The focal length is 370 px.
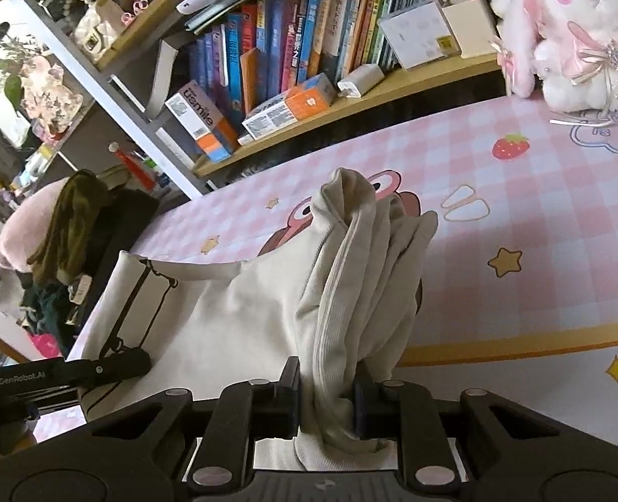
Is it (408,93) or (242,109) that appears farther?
(242,109)

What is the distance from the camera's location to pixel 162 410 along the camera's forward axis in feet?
0.248

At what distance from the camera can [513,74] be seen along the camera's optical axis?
310mm

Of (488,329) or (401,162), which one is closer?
(488,329)

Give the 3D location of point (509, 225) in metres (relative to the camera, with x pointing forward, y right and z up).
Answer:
(0.256, 0.150, 0.021)

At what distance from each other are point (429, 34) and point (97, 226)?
74.1 centimetres

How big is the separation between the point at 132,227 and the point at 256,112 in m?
0.417

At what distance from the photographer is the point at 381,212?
0.461ft

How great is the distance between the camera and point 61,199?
0.667 metres

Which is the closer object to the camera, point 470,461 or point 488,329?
point 470,461

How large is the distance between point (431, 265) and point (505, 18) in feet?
0.920

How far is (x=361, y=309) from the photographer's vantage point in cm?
12.6

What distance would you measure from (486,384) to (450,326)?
5.0 centimetres

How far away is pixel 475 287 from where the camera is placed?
24.1 cm

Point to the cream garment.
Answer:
(234, 309)

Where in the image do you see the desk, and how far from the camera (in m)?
(564, 222), 0.226 m

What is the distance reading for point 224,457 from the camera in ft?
0.197

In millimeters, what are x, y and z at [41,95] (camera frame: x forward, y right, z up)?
(593, -553, 331)

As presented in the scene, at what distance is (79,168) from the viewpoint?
2.912ft
